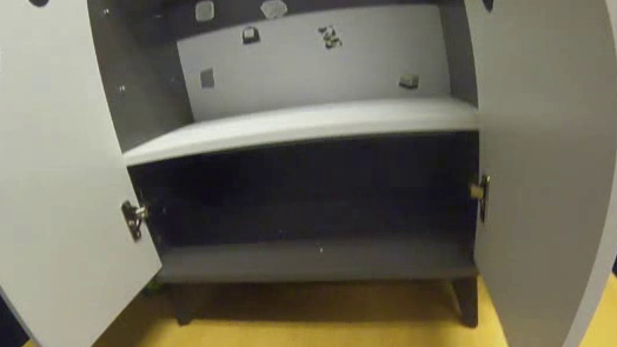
Question: What is the distance between the camera and the spot at [485, 248]? (in meters) Reply in plain English.
Answer: About 0.39 m from the camera.

Question: Which of the two, the spot at [206, 159] or the spot at [405, 129], is further from the camera? Reply in plain English.
Answer: I'd go with the spot at [206, 159].

Question: Tell me if the spot at [62, 128] is beyond 0.7 m from the camera. Answer yes or no.
Answer: no

